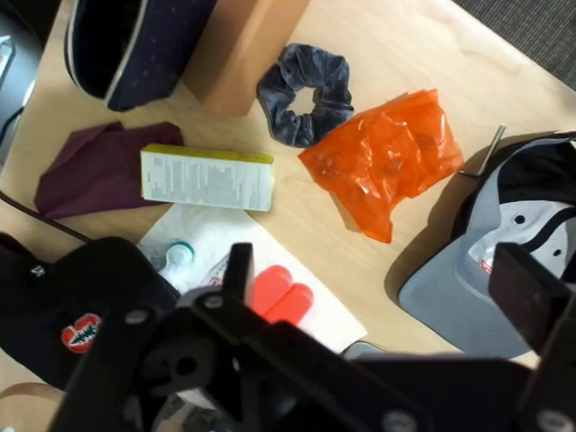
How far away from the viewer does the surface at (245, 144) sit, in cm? About 46.6 cm
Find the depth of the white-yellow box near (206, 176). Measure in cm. About 44.5 cm
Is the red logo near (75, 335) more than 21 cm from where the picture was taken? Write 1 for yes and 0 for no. 1
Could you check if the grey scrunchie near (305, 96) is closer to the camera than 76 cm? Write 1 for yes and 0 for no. 1
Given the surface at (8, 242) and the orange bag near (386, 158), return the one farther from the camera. The surface at (8, 242)
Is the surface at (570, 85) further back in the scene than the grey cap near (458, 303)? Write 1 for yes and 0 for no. 1
